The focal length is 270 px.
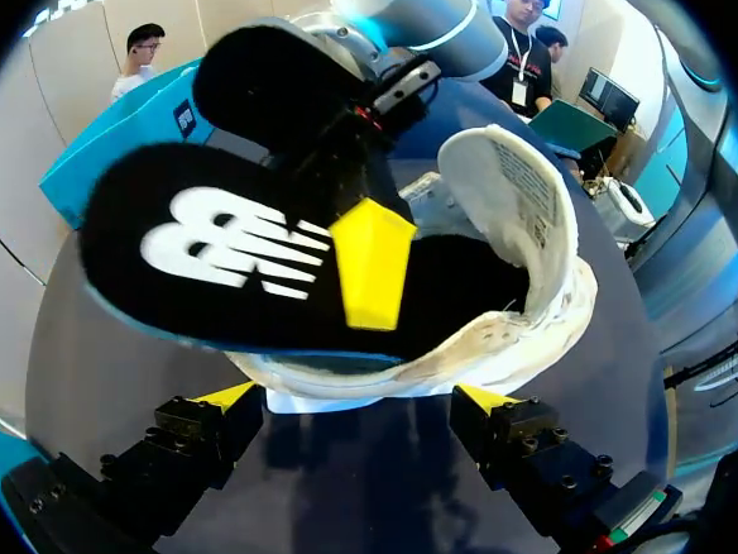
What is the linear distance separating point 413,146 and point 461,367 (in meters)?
0.33

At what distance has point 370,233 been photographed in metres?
0.08

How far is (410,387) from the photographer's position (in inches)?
4.24

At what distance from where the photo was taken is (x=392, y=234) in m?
0.09

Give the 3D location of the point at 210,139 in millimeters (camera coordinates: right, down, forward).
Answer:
(-276, -246, 365)

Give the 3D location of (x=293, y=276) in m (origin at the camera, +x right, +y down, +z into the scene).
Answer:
(-0.021, 0.000, 0.072)

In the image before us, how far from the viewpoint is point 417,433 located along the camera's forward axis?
0.541 feet

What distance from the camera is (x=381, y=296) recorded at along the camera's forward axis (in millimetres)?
85

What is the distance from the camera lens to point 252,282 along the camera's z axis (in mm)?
62

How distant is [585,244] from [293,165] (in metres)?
0.36

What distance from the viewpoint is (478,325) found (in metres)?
0.09

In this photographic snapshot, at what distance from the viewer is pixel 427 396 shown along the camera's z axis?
0.588 feet

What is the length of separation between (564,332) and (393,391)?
133 millimetres

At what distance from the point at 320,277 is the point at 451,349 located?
5.5 cm

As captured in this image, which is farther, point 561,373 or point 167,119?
point 167,119

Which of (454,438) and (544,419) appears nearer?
(544,419)

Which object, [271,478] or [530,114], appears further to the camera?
[530,114]

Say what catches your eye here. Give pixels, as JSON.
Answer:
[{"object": "shoe", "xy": [512, 267]}]
